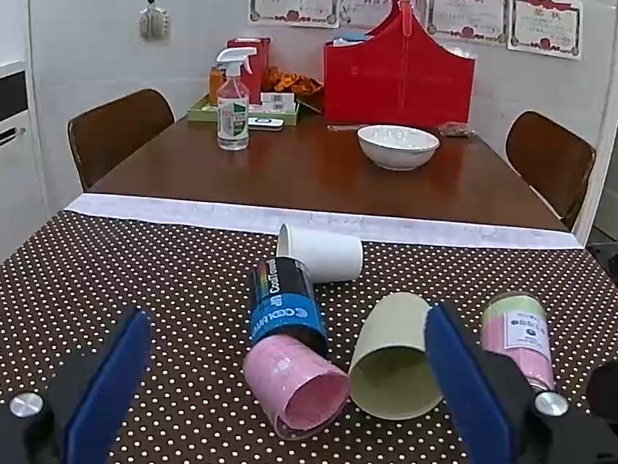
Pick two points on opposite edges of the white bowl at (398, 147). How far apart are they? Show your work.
Actual size ≈ 15.0 cm
Edges: (359, 143), (434, 153)
Size in pixels = √((434 - 359)² + (153 - 143)²) = 76 px
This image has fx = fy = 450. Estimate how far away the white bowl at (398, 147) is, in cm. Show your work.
Depth = focal length × actual size / size in pixels = 450 × 15.0 / 76 = 88.8 cm
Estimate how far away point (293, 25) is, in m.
1.347
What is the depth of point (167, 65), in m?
1.434
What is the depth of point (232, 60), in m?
0.912
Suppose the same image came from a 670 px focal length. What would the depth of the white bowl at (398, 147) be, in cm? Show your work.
Depth = focal length × actual size / size in pixels = 670 × 15.0 / 76 = 132.2 cm
